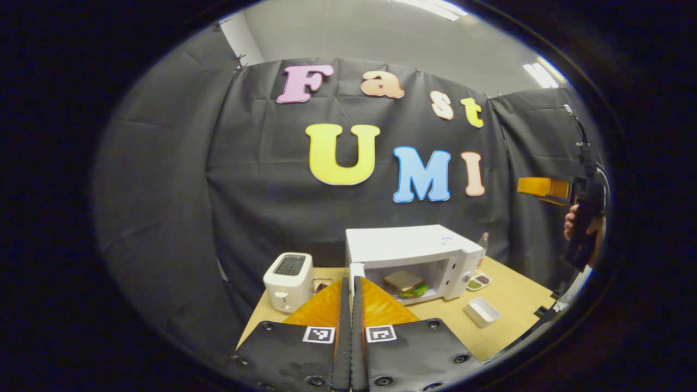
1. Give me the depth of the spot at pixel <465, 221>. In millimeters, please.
893 millimeters
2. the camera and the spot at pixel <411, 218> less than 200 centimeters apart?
Yes
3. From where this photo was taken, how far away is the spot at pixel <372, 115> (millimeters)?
811 millimeters
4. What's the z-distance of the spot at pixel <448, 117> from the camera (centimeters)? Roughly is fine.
86 centimeters
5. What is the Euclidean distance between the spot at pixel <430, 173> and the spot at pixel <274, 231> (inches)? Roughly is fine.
34 inches
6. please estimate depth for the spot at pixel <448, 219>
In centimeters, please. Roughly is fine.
89 centimeters
